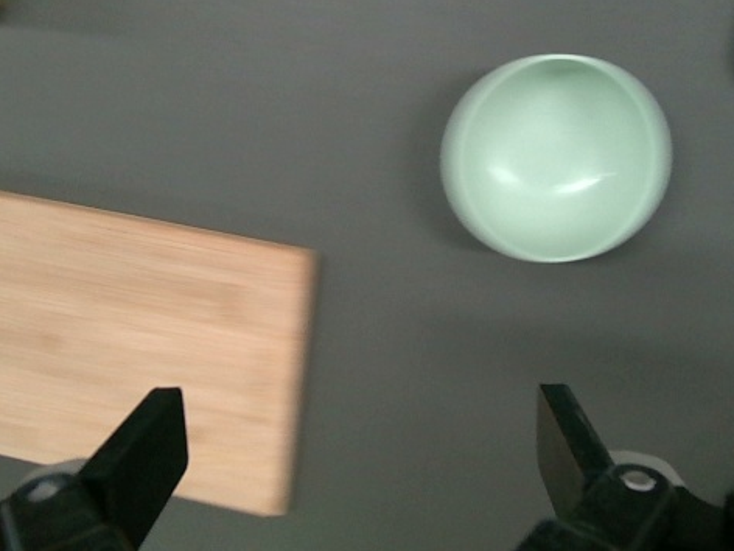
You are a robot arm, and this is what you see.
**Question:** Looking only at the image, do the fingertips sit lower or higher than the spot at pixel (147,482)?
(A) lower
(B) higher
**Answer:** B

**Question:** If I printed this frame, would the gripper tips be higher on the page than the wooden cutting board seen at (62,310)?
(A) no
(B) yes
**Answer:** A

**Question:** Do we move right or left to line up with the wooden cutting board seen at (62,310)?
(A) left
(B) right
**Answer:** A

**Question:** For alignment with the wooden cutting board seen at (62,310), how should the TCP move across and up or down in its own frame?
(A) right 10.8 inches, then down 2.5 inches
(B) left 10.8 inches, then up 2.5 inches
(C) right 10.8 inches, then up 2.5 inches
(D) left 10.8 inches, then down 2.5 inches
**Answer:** D

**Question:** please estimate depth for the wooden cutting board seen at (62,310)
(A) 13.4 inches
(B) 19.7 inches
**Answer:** B

